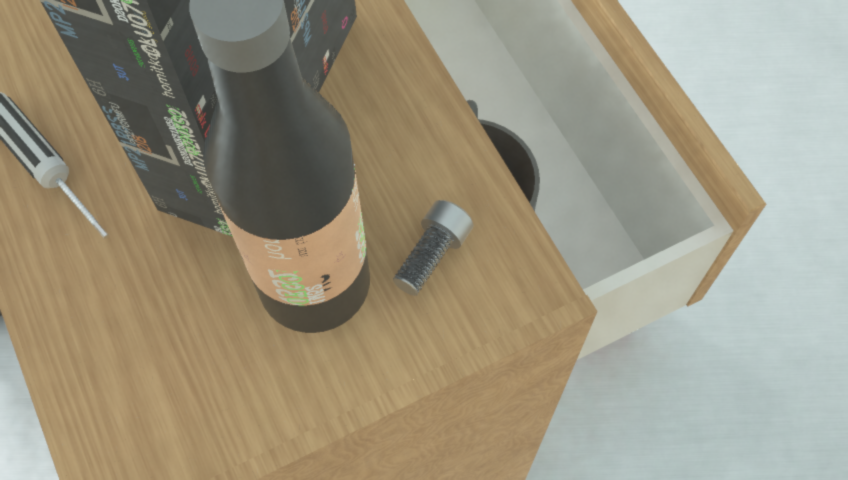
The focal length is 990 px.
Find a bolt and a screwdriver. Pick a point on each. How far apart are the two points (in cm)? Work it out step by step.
Bolt: pixel (433, 244), depth ≈ 51.4 cm
Screwdriver: pixel (37, 153), depth ≈ 54.0 cm
Offset across the image ≈ 22.1 cm
Depth offset = 54.0 − 51.4 = 2.6 cm
Total distance = √(offset across the image² + depth offset²) = √(22.1² + 2.6²) = 22.3 cm
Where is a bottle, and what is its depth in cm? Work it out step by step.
Position in the image: (281, 169)
Opposite edges: (206, 173), (351, 152)
Size in the image = √((351 − 206)² + (173 − 152)²) = 147 px
True size ≈ 5.8 cm
Depth = focal length × true size ÷ size in the image = 990 × 5.8 ÷ 147 = 39.1 cm
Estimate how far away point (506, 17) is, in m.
0.753
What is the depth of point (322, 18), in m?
0.539
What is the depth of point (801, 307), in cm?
105.2
